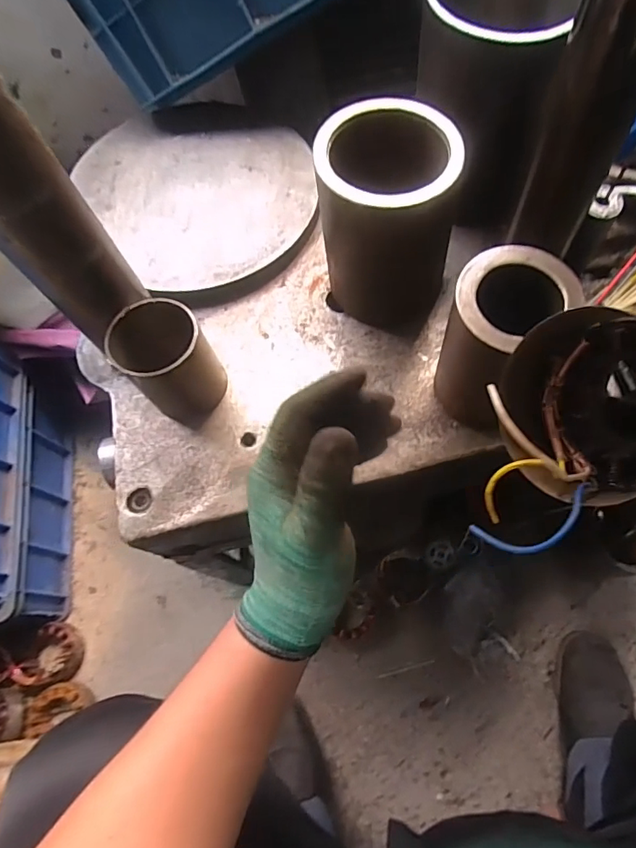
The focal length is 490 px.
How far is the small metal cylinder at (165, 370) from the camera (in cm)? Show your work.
Edges: (122, 310), (219, 404)
True span: about 11.5 cm
Span in pixels = sqrt((219 - 122)^2 + (404 - 310)^2) = 135 px
Depth = focal length * true span / span in pixels = 490 * 11.5 / 135 = 41.7 cm
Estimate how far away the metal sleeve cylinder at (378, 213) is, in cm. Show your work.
Edges: (387, 97), (387, 330)
True span: about 20.5 cm
Span in pixels = 330 - 97 = 233 px
Depth = focal length * true span / span in pixels = 490 * 20.5 / 233 = 43.1 cm
